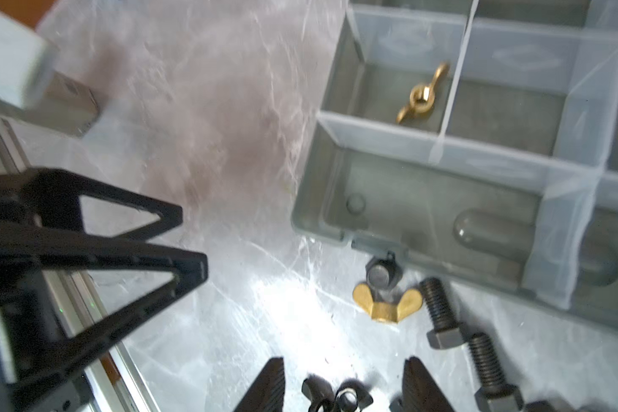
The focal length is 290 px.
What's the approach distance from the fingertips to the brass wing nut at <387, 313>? Close to 7.9 cm.
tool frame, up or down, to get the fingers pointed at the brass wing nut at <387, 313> It's down in the gripper's frame.
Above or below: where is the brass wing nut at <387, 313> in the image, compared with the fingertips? In the image, the brass wing nut at <387, 313> is above the fingertips.
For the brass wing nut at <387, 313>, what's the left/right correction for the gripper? It comes to 3.1 cm right.
